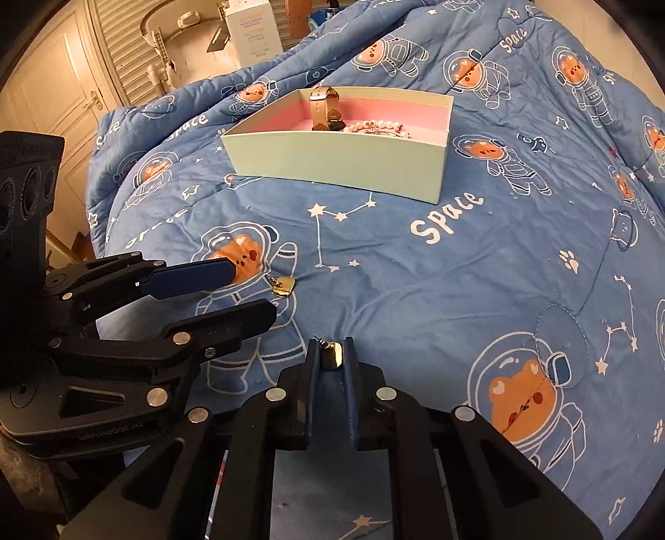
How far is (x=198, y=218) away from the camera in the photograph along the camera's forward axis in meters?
0.20

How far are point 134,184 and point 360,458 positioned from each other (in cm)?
39.7

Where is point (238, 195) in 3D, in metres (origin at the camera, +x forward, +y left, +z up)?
(0.209, 0.084, 0.076)

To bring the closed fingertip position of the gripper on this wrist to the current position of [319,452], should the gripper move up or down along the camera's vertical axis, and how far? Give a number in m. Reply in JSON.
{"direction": "down", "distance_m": 0.039}

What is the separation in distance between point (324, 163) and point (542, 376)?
20.7cm

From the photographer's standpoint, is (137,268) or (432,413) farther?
(137,268)

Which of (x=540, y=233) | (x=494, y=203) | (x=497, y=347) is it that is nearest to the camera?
(x=497, y=347)

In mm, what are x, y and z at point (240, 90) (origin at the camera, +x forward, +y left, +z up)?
(321, 155, 320)

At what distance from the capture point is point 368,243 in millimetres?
158

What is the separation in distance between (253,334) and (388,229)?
0.10m

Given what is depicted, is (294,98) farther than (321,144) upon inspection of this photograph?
Yes

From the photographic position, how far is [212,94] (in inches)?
11.63

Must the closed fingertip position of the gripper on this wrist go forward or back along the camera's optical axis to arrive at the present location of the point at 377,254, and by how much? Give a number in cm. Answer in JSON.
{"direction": "forward", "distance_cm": 2.3}

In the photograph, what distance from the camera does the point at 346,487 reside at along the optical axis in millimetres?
82

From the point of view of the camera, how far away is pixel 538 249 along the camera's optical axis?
0.14 m

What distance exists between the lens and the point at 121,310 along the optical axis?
146mm

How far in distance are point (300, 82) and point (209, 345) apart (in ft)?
1.33

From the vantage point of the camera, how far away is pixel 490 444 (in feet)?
0.16

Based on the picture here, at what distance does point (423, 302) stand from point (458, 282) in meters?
0.03

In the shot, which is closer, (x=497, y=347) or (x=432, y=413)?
(x=432, y=413)

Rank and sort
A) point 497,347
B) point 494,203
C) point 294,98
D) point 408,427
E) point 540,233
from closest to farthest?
point 408,427 < point 497,347 < point 540,233 < point 494,203 < point 294,98

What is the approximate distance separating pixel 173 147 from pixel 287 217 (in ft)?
0.85

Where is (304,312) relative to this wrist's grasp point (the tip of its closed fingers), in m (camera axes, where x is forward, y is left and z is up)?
(0.008, 0.016, 0.019)

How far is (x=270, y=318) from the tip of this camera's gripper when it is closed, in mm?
37

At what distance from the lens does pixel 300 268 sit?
15.3 cm

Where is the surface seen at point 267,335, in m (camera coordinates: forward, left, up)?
(0.130, 0.034, -0.029)

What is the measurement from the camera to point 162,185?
24.0 cm
